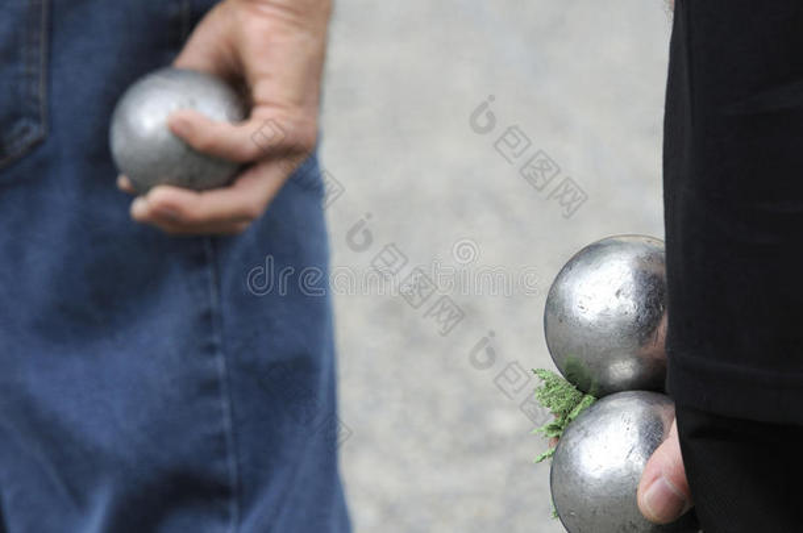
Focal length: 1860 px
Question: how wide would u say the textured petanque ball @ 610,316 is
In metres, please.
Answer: That'd be about 0.073 m.

